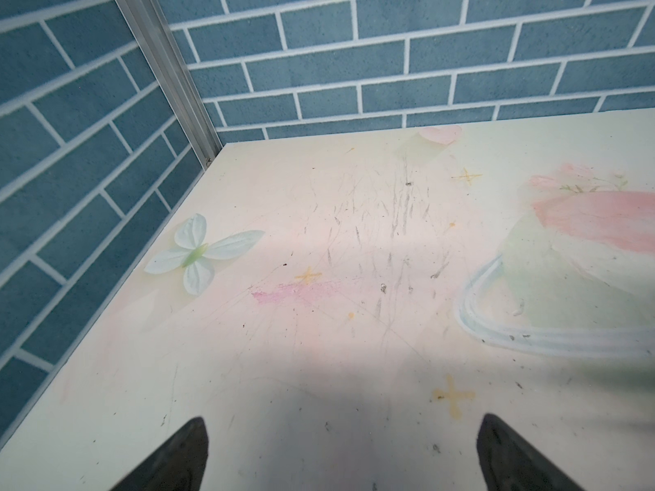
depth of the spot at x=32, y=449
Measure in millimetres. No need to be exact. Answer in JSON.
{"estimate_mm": 183}
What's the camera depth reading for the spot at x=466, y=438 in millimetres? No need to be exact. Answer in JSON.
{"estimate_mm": 139}
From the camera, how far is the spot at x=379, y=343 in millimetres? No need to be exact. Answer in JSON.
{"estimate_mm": 185}
